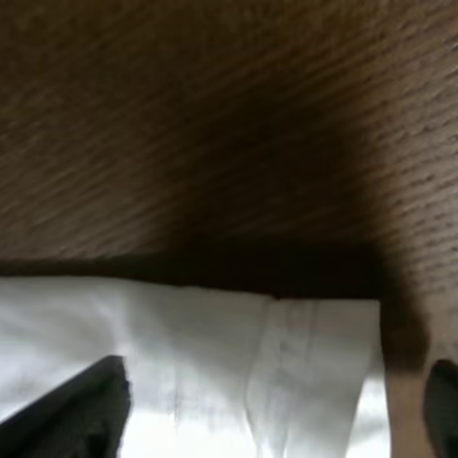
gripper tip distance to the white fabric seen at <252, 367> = 0.7 centimetres.
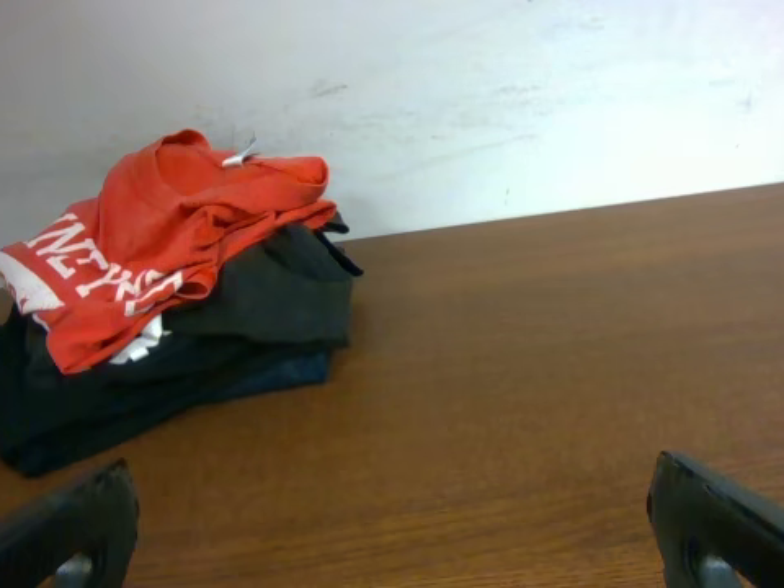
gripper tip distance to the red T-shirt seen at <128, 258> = 35.2 centimetres.
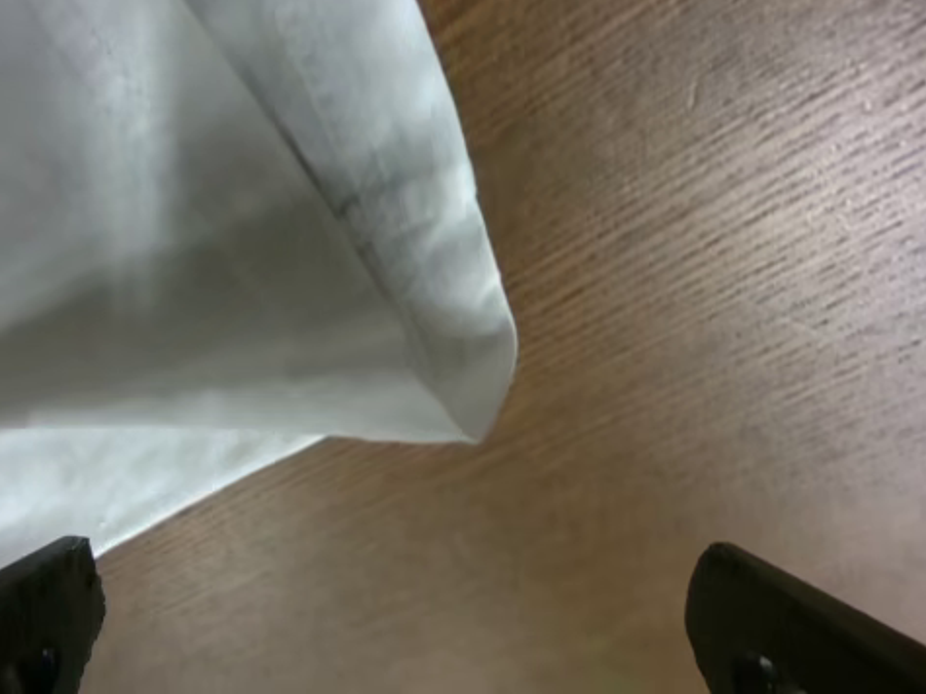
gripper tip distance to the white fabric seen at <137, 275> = 7.0 centimetres.
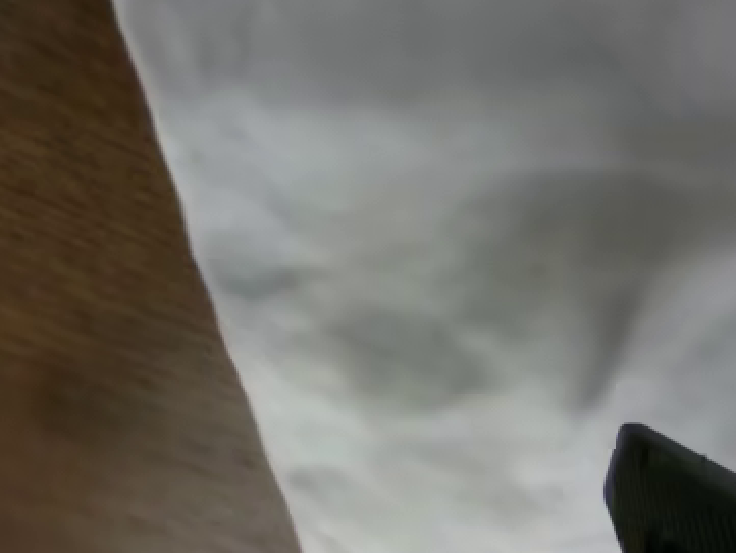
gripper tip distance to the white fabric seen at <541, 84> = 6.2 centimetres.
